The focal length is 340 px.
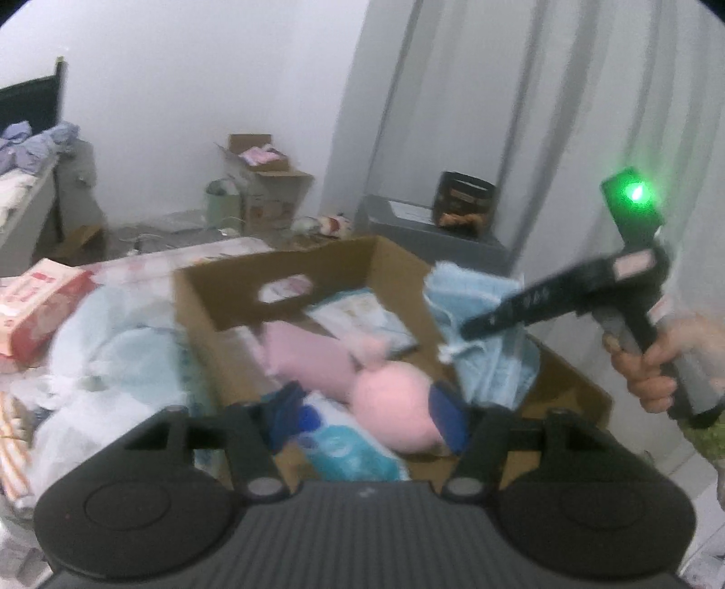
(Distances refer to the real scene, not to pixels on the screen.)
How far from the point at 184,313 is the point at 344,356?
173 millimetres

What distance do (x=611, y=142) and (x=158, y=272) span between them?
4.159ft

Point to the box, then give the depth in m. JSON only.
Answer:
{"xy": [281, 267], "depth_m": 0.387}

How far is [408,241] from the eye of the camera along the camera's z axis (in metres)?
1.12

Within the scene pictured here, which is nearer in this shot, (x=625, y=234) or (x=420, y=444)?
(x=625, y=234)

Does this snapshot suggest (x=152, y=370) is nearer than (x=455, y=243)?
Yes

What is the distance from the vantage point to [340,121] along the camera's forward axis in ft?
4.46

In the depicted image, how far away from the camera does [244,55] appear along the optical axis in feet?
4.32

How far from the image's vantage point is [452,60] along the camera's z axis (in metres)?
1.12

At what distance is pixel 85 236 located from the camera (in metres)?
1.06

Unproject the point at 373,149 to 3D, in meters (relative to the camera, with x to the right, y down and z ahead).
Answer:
(0.056, -0.800, 1.558)

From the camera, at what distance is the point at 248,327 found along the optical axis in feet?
1.27

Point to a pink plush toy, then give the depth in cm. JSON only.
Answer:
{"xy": [389, 385], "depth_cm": 28.3}

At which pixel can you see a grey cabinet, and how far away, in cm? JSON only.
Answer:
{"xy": [430, 226], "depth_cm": 115.7}

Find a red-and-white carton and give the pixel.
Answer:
(31, 308)

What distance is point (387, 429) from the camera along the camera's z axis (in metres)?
0.28

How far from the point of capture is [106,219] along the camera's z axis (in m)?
1.37

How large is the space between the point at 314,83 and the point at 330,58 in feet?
0.51

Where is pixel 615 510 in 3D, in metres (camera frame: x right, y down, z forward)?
(0.048, 0.038, 0.042)

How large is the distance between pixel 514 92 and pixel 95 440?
57.46 inches

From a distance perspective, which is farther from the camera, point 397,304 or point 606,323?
point 397,304
